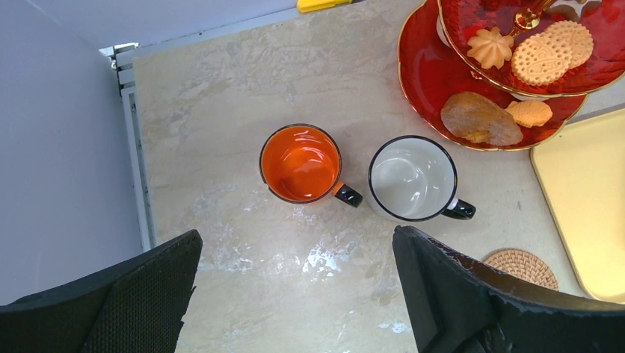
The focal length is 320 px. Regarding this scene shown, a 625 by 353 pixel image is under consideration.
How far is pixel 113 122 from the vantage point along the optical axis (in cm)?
48.5

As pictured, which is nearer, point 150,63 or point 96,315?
point 96,315

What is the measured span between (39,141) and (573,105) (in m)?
0.62

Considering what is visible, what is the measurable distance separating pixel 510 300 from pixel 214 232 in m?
0.41

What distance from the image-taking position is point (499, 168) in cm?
41.0

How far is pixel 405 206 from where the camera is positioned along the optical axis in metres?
0.41

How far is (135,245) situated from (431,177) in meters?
0.42

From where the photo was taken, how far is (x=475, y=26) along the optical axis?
31.3 cm

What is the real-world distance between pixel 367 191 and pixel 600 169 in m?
0.29

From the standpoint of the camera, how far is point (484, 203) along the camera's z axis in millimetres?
405

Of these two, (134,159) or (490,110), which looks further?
(134,159)

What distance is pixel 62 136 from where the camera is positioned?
0.39 meters

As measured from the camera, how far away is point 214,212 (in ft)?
1.42

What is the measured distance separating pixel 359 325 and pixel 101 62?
533 millimetres

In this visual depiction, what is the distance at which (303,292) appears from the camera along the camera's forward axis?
40.8cm

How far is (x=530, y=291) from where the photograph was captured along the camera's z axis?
0.07 metres

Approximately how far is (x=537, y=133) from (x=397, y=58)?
0.20m

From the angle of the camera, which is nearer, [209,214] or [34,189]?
[34,189]

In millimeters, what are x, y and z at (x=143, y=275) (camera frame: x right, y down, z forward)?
(-51, 30, 97)

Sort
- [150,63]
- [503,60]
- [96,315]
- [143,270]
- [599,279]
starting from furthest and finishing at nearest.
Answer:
[150,63], [599,279], [503,60], [143,270], [96,315]

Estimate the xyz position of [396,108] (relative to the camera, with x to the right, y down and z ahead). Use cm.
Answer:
(11.4, -9.2, 43.3)

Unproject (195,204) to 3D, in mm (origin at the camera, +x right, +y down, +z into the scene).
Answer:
(-158, 37, 437)

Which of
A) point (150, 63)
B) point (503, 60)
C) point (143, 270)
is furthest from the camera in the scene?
point (150, 63)
